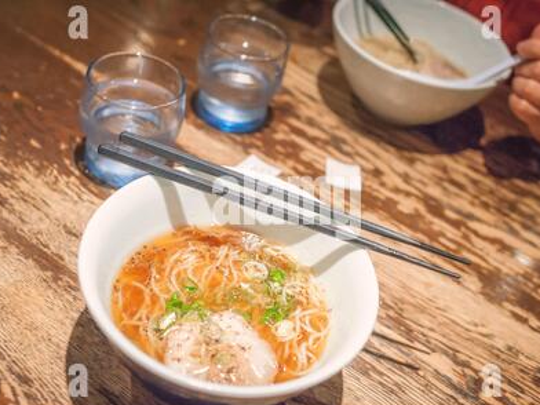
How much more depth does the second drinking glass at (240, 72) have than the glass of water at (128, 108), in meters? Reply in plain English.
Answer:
The depth offset of the second drinking glass at (240, 72) relative to the glass of water at (128, 108) is 0.094 meters.
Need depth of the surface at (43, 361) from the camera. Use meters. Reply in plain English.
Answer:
By my estimate, the surface at (43, 361) is 0.530 meters from the camera.
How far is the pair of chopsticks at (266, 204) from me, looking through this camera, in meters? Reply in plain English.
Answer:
The z-distance from the camera to the pair of chopsticks at (266, 204) is 0.572 meters.
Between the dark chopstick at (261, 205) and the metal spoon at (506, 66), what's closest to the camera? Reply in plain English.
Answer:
Measured from the camera, the closer of the dark chopstick at (261, 205) and the metal spoon at (506, 66) is the dark chopstick.
